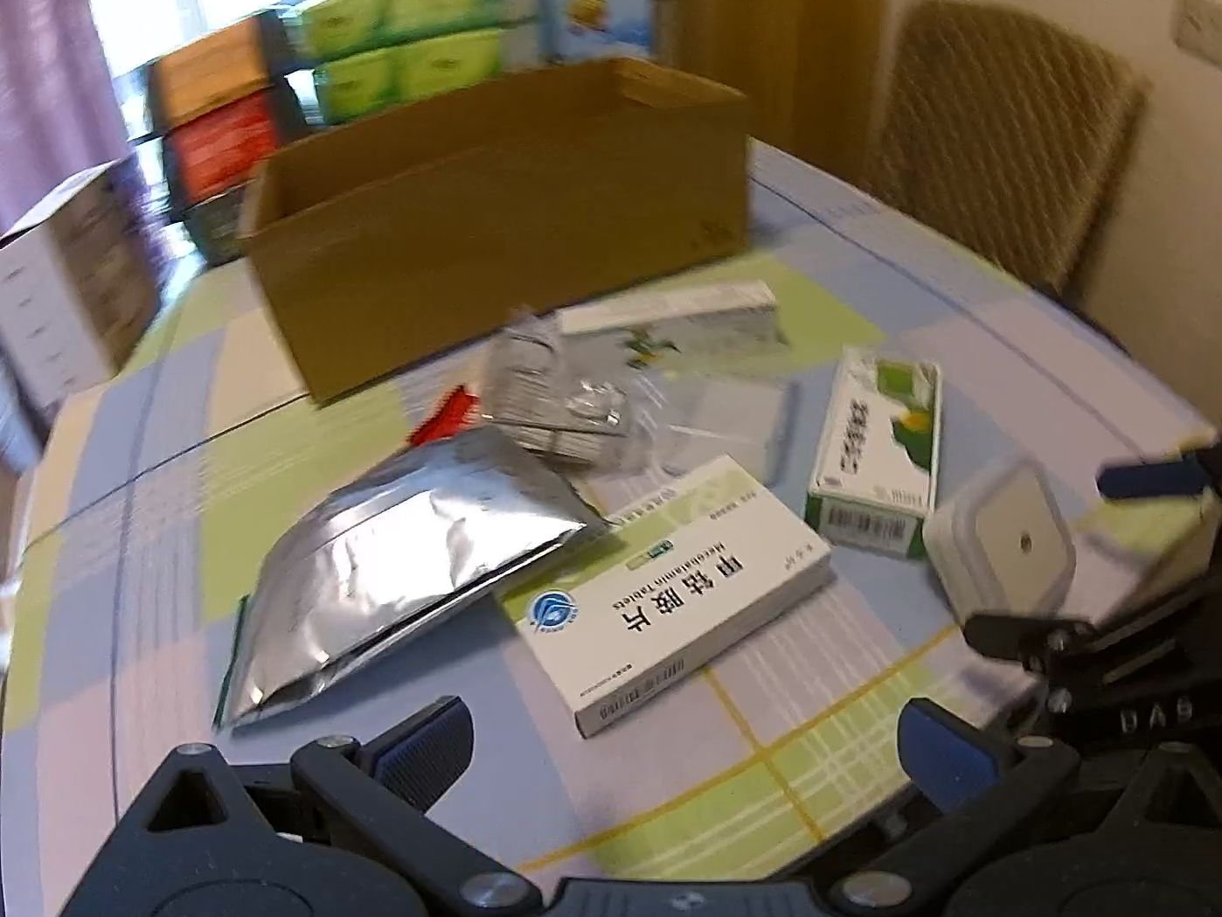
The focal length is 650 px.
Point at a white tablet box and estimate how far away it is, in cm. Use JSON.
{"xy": [678, 588], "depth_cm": 24.8}
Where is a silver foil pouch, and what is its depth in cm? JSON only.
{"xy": [394, 556], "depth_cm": 23.8}
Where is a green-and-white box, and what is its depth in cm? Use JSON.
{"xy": [878, 451], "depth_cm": 28.6}
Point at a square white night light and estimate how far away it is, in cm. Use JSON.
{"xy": [1006, 539], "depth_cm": 23.5}
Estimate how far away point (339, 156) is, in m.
0.413
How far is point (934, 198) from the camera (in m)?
0.884
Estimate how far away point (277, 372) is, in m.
0.399
